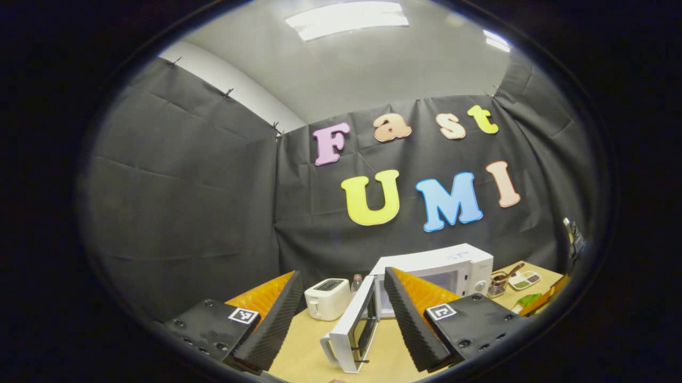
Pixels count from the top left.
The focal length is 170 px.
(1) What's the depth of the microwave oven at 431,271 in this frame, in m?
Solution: about 0.435 m
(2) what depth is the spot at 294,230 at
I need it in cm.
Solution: about 104.9 cm
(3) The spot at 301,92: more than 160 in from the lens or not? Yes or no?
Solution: no
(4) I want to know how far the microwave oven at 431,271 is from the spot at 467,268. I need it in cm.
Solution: about 12.9 cm
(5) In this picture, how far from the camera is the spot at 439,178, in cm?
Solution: about 86.1 cm
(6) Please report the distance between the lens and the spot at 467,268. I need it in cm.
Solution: about 39.2 cm
